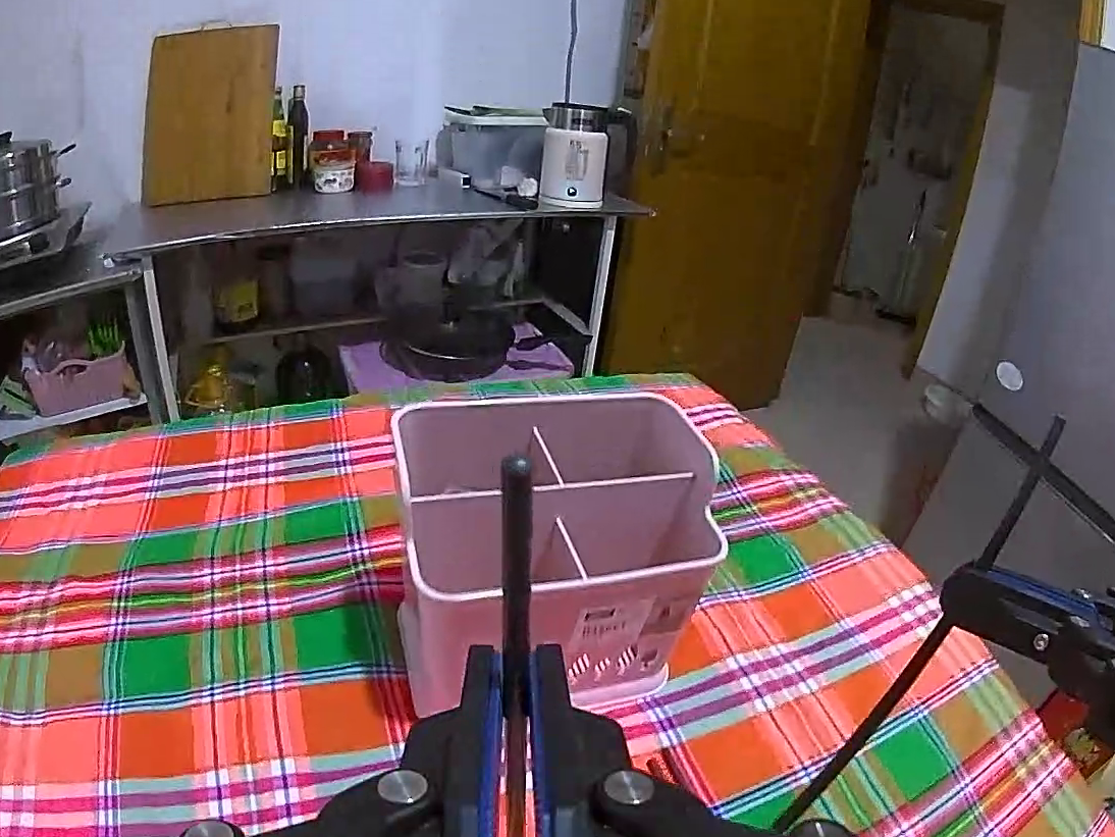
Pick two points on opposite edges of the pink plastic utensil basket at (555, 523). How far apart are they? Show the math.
Actual span ~ 15.3 cm
Edges: (406, 555), (727, 543)
Span in pixels = sqrt((727 - 406)**2 + (555 - 543)**2) = 321 px
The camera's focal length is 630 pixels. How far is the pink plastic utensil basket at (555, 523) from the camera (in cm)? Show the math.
Depth = focal length * actual span / span in pixels = 630 * 15.3 / 321 = 30.0 cm
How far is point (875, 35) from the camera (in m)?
2.201
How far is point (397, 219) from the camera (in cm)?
111.9
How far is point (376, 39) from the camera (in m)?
1.216
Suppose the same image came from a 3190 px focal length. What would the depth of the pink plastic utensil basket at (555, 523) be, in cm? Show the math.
Depth = focal length * actual span / span in pixels = 3190 * 15.3 / 321 = 152.0 cm
